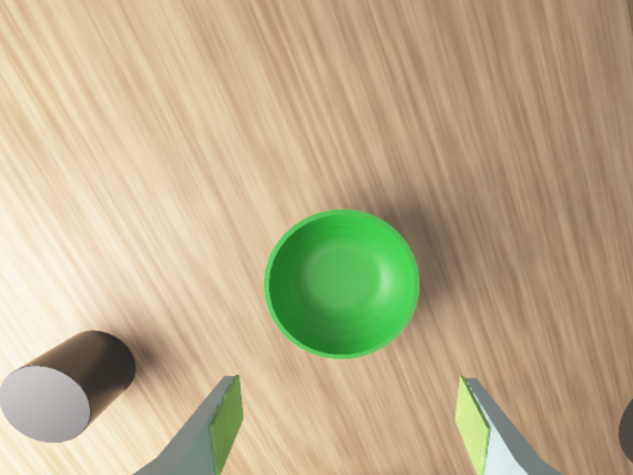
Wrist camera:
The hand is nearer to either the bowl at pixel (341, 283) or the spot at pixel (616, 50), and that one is the bowl.
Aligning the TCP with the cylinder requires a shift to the left.
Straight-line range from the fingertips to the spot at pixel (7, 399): 21.2cm.
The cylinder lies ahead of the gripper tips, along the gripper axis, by 7.7cm.
